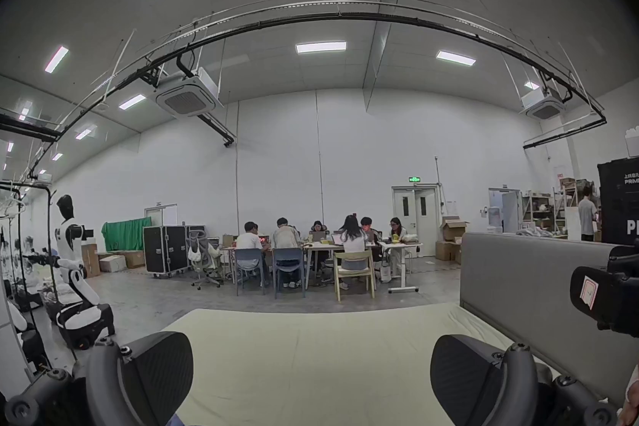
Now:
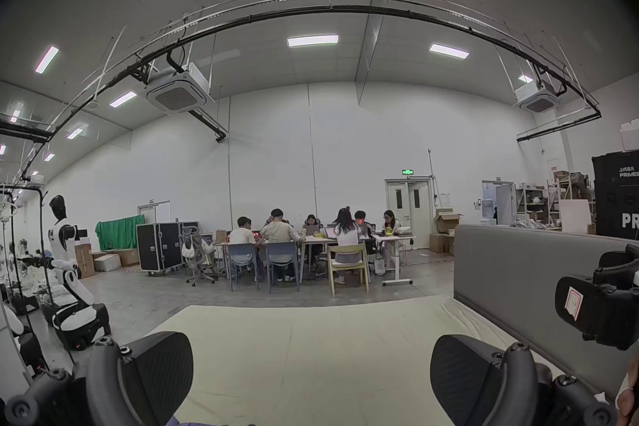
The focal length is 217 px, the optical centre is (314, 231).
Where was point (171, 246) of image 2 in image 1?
[177, 249]
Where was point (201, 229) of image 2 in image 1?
[208, 233]
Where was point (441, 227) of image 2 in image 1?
[447, 235]
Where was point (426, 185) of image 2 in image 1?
[433, 192]
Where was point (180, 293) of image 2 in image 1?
[185, 296]
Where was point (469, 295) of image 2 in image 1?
[475, 303]
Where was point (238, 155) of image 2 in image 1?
[245, 159]
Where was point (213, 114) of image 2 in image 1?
[222, 119]
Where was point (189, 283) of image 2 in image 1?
[194, 286]
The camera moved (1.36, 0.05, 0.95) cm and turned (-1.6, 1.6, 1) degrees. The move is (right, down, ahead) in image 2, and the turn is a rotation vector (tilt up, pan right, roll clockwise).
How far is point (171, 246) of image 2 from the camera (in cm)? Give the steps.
In image 1: (177, 249)
Lens distortion: too large to triangulate
Estimated depth ≈ 481.8 cm
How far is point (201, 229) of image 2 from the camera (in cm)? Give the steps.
In image 1: (208, 233)
Lens distortion: too large to triangulate
Estimated depth ≈ 630.2 cm
